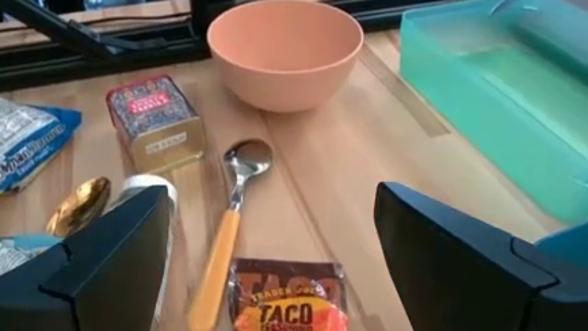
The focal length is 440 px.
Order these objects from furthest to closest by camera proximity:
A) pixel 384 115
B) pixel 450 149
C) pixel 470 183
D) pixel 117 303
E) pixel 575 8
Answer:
pixel 575 8 > pixel 384 115 > pixel 450 149 > pixel 470 183 > pixel 117 303

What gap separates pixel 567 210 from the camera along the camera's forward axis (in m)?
0.359

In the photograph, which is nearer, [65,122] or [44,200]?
[44,200]

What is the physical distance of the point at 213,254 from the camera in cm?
31.7

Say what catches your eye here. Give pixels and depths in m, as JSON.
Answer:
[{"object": "red taco-mix packet", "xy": [277, 304], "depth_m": 0.294}, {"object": "pink bowl", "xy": [286, 48], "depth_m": 0.490}]

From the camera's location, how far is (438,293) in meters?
0.085

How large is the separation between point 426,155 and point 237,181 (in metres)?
0.173

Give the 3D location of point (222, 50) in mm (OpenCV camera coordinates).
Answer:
(-75, -120, 453)

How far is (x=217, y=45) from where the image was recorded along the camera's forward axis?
437mm

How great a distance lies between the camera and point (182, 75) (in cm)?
49.4

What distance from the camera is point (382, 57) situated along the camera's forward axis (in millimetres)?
535

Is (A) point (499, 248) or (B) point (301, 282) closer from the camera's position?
(A) point (499, 248)

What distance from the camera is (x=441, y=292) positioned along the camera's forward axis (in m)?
0.084

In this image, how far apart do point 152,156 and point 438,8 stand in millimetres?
356

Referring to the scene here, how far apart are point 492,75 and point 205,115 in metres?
0.324

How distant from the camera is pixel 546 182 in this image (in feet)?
1.195

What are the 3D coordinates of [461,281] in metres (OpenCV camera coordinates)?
(0.027, 0.019, 0.078)

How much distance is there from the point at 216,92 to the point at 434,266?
1.353 ft
